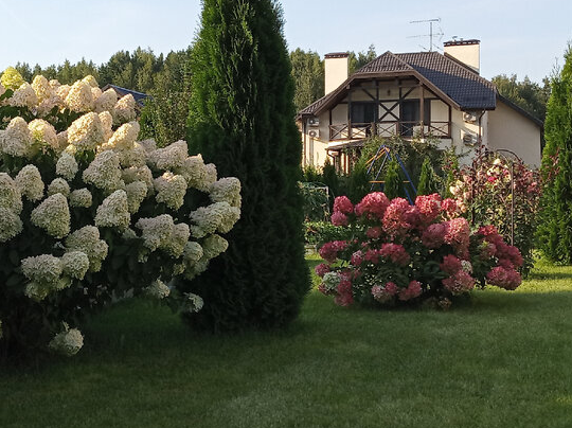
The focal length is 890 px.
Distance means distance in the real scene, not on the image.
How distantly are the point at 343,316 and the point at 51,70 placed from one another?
5760 centimetres

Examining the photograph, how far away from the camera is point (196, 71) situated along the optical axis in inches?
302

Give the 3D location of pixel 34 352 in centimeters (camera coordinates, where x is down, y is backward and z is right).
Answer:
(99, -630, -181)

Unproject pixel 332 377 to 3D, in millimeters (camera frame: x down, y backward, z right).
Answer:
(1091, -6026, 300)

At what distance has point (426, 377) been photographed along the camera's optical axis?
6031mm

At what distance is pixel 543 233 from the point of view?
14393 mm

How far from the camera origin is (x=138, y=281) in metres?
6.13

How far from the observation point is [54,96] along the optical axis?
22.7 feet

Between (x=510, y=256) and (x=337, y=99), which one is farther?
(x=337, y=99)

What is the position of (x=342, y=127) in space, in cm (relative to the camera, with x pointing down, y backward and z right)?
(-340, -3526, 219)

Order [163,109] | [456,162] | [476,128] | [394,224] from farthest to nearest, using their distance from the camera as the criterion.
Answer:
[476,128], [163,109], [456,162], [394,224]

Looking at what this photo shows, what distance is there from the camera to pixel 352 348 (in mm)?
7062

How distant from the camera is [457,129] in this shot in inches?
1332

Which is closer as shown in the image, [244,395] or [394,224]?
[244,395]

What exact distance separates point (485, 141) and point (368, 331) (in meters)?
29.7

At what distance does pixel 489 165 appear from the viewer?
13.8 metres

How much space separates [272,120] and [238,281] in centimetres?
143

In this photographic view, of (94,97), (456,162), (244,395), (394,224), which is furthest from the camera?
(456,162)

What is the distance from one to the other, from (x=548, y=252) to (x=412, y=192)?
511 centimetres

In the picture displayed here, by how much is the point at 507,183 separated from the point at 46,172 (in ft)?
28.8

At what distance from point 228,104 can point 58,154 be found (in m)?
1.88

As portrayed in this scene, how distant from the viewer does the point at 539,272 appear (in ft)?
42.9

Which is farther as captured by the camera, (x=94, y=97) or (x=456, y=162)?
(x=456, y=162)
